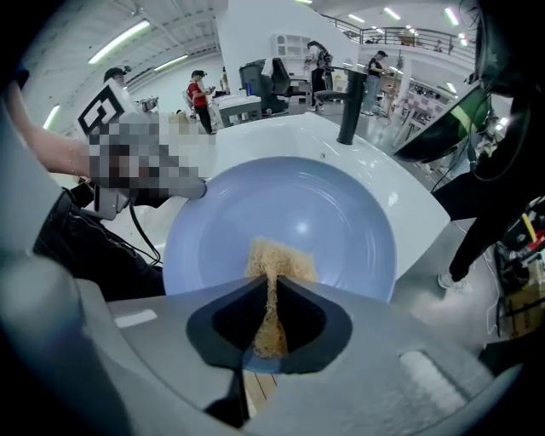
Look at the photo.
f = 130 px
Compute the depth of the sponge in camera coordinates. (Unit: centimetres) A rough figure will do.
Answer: It's about 12 cm away.
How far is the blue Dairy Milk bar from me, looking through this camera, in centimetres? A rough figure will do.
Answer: This photo doesn't show any blue Dairy Milk bar.
